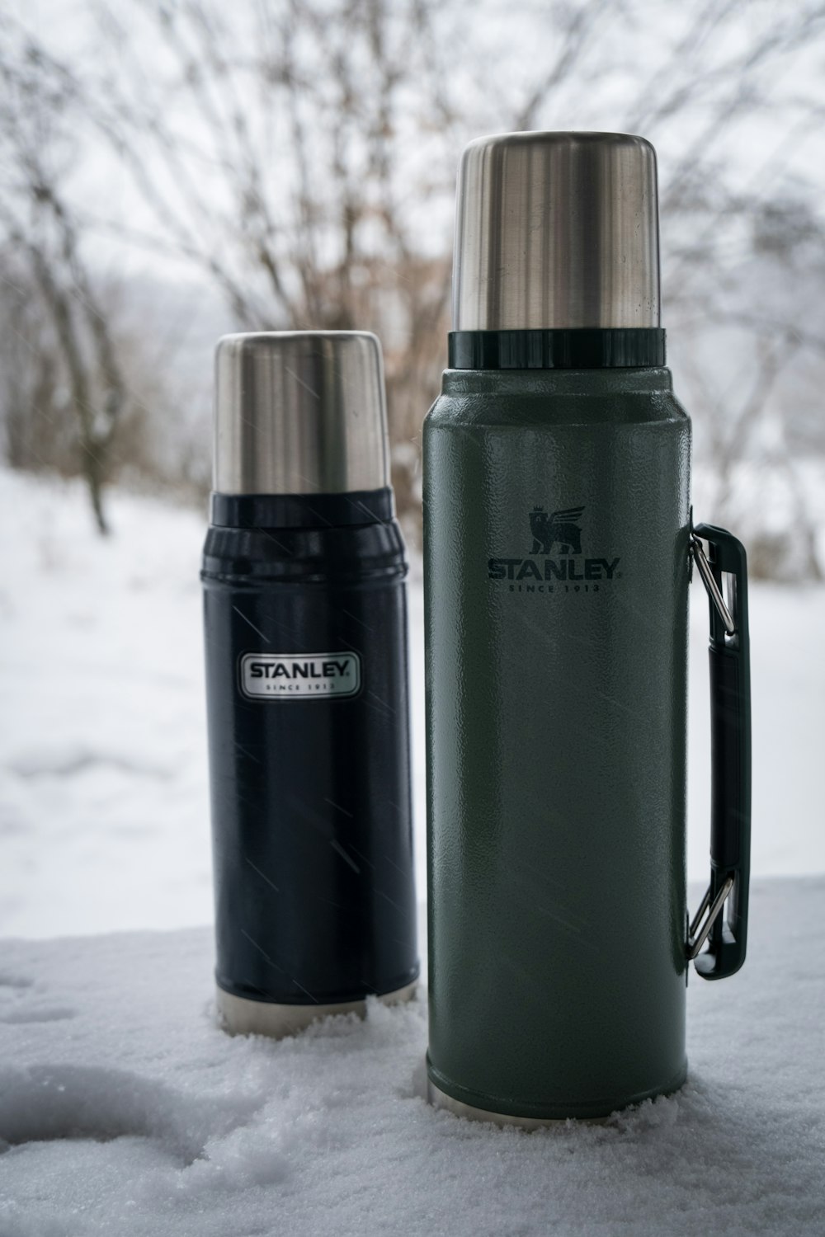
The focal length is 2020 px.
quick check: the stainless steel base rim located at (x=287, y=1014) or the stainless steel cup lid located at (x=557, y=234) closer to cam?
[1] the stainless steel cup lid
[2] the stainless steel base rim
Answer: 1
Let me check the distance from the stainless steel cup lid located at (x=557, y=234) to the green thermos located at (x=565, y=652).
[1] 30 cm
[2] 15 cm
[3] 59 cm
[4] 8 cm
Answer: 2
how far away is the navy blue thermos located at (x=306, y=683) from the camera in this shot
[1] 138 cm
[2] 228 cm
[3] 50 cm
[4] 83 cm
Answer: 4
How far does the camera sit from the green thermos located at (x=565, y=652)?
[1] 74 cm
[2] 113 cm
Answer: 1
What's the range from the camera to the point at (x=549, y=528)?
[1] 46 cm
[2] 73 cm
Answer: 2
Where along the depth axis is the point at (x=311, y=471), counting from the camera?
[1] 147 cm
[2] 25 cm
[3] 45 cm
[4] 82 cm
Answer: 4
